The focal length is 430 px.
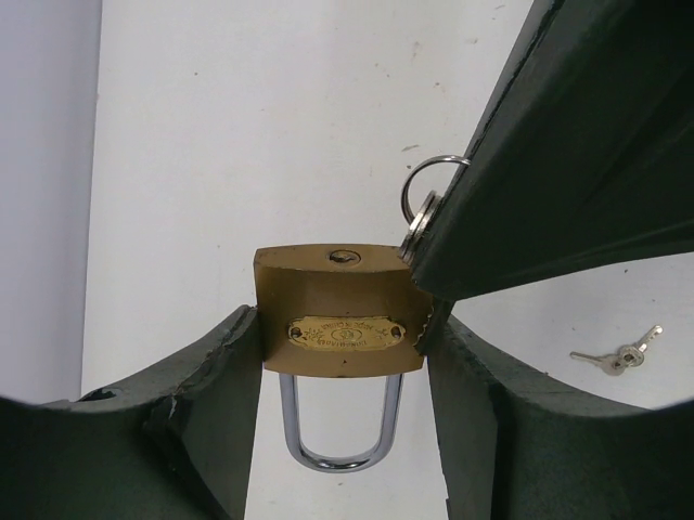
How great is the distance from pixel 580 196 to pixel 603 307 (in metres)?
0.263

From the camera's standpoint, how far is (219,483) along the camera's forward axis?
9.2 cm

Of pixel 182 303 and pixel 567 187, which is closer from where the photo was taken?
pixel 567 187

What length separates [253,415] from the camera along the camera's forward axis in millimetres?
123

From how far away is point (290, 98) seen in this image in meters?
0.430

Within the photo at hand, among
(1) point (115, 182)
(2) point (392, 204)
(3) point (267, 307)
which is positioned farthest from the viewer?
(1) point (115, 182)

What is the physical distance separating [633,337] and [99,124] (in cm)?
66.1

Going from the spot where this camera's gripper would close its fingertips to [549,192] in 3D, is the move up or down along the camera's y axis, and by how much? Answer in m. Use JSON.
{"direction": "up", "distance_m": 0.032}

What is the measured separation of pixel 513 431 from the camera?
0.067m

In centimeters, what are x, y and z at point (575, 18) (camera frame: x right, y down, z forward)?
(3.6, -3.9, 6.7)

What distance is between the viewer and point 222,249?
1.554 feet

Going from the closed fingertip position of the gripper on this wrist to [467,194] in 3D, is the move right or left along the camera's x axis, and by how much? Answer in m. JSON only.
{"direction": "right", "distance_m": 0.025}

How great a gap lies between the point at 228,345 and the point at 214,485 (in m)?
0.031

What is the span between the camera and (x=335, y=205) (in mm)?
406

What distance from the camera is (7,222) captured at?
52.5 centimetres

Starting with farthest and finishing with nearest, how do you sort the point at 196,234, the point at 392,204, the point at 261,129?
the point at 196,234, the point at 261,129, the point at 392,204

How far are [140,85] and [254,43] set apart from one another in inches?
7.35

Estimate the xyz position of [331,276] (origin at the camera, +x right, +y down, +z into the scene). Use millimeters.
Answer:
(-5, 4, 126)

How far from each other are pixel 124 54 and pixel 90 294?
327mm

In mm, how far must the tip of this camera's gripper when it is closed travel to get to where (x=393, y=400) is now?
41

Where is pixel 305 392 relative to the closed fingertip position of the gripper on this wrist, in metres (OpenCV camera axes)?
(-0.042, 0.110, 0.275)

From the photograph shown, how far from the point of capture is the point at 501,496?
0.238ft

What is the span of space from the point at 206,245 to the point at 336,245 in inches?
15.01

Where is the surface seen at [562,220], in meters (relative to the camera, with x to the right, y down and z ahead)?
(0.045, -0.009, 0.088)

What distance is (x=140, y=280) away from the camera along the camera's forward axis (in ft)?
1.772

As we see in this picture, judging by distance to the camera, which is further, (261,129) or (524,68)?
(261,129)

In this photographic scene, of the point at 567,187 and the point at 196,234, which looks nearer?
the point at 567,187
